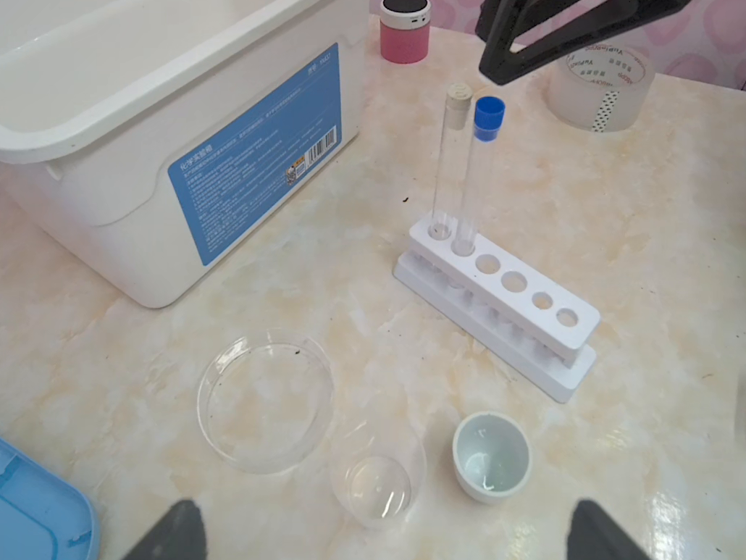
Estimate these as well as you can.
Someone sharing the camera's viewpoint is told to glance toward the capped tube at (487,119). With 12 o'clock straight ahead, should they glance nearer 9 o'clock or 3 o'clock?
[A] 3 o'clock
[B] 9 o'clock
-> A
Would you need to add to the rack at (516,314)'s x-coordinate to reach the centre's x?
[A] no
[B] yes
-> A
